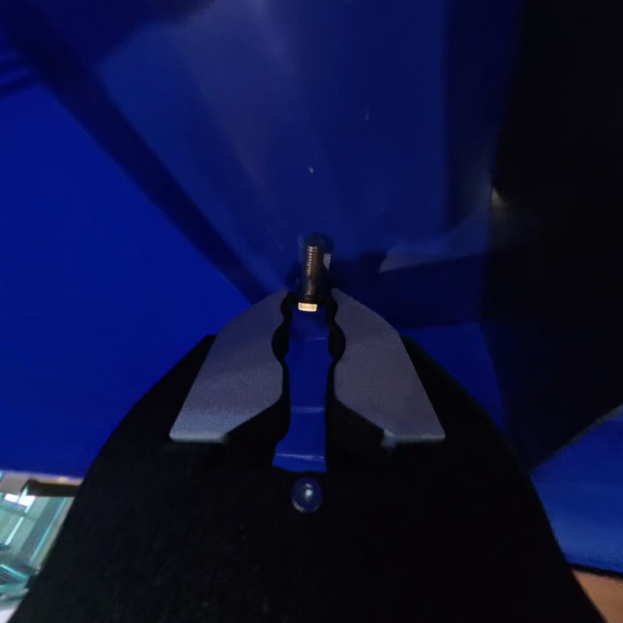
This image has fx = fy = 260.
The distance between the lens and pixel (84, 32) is 7.2 centimeters.
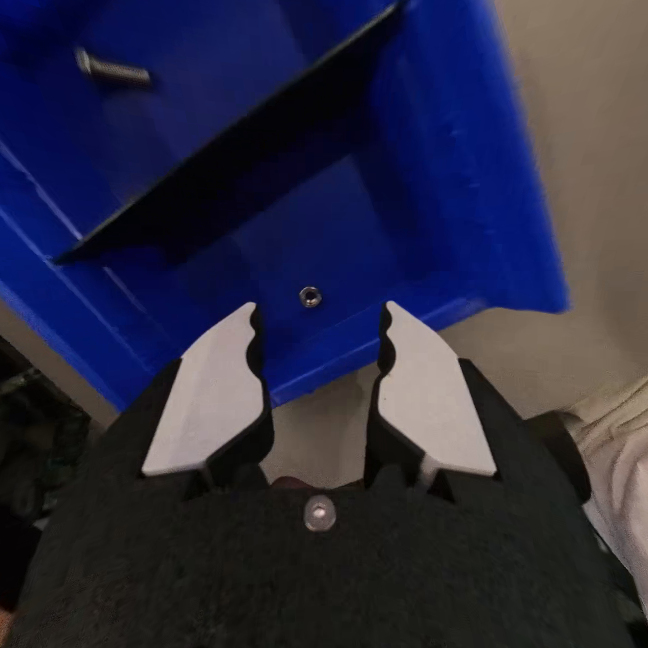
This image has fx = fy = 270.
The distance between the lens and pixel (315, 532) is 4.7 centimeters.
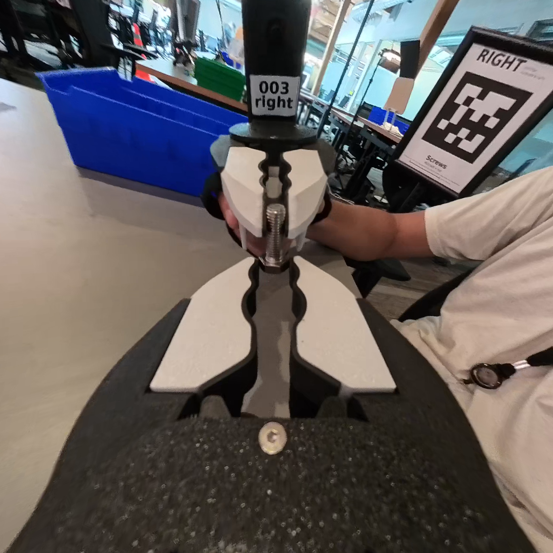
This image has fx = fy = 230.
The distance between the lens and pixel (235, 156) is 15.7 centimeters.
